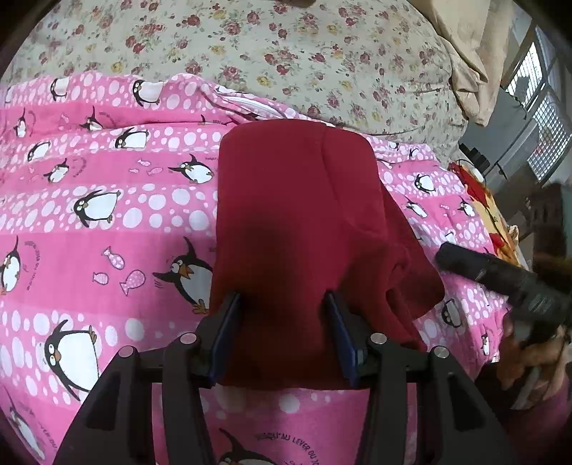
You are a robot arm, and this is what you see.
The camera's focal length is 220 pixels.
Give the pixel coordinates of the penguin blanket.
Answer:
(x=107, y=214)
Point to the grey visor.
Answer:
I don't see a grey visor.
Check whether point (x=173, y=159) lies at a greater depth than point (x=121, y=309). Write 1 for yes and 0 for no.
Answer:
1
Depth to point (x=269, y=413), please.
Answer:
10.6 cm
